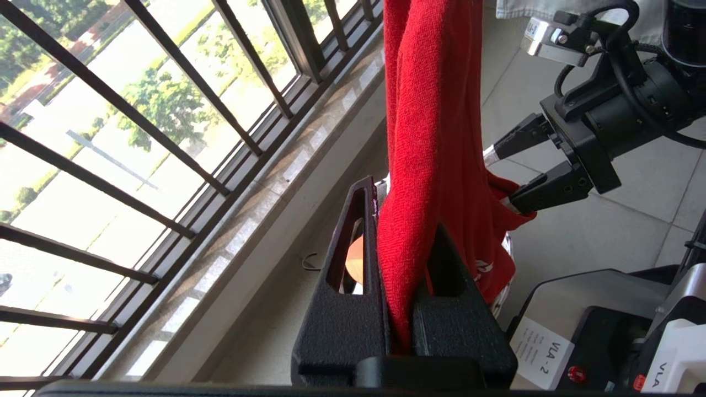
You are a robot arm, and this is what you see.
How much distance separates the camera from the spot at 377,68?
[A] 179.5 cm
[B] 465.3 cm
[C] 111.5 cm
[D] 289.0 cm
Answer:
[C] 111.5 cm
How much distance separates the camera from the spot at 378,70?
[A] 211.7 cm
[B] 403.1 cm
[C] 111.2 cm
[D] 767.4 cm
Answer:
[C] 111.2 cm
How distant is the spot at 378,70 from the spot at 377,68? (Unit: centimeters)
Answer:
1.1 cm
